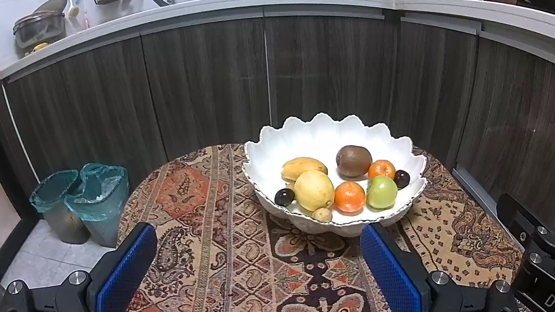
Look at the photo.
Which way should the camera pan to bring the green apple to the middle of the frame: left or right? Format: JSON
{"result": "right"}
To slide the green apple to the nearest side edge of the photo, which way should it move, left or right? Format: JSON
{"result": "right"}
